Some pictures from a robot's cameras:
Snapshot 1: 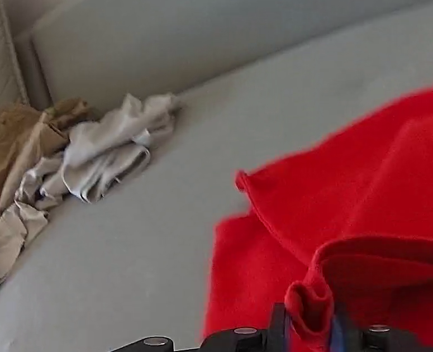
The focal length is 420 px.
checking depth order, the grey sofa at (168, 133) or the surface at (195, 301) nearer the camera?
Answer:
the surface at (195, 301)
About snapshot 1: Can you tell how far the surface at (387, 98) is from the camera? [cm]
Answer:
about 38.6 cm
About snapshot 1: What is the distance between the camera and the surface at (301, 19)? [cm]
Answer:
about 61.5 cm
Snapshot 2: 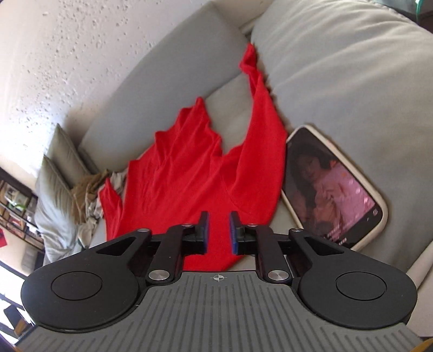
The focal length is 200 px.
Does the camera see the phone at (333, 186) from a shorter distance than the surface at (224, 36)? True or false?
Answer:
true
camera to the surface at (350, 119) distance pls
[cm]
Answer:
about 17.3 cm
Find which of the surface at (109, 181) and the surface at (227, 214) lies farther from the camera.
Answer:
the surface at (109, 181)
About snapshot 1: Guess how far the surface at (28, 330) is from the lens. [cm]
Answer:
about 34.7 cm
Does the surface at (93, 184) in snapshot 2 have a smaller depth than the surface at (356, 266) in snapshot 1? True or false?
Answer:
false
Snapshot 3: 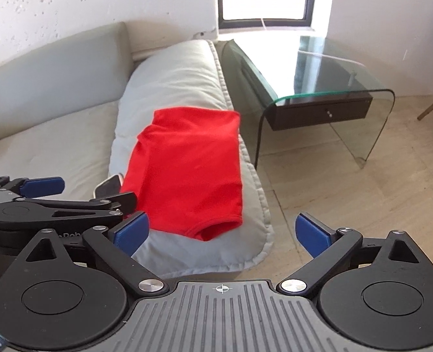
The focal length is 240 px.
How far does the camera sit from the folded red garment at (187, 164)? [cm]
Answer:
about 41.3 cm
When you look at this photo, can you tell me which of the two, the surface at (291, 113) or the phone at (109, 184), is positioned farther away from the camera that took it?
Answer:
the surface at (291, 113)
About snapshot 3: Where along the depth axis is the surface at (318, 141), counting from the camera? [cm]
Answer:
about 105.2 cm
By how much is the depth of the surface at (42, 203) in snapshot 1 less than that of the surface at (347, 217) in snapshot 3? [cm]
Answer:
25.0 cm
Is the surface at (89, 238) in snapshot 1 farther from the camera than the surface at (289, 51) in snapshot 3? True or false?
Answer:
false
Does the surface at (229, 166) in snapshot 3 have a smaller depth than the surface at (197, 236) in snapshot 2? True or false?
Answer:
false
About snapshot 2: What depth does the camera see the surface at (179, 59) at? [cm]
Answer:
about 55.5 cm
